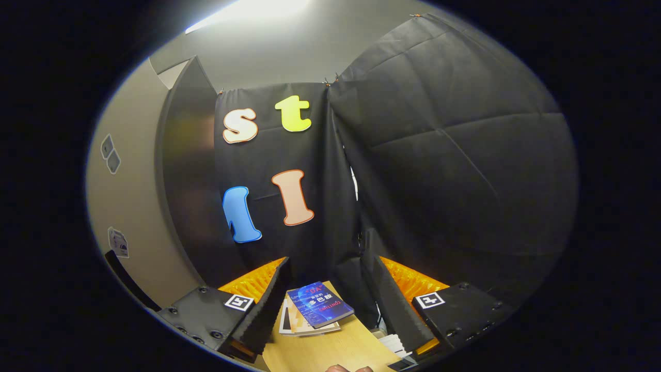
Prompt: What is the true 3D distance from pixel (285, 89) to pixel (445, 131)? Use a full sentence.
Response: The 3D distance between pixel (285, 89) and pixel (445, 131) comes to 94.1 cm.

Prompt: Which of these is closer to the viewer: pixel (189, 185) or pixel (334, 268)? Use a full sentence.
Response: Of pixel (189, 185) and pixel (334, 268), the one in front from the camera's view is pixel (189, 185).

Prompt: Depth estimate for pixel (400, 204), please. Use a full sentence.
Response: Pixel (400, 204) has a depth from the camera of 56.9 cm.

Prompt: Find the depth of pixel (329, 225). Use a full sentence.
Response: Relative to the camera, pixel (329, 225) sits at a depth of 89.2 cm.

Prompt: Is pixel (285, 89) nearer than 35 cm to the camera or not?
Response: nope

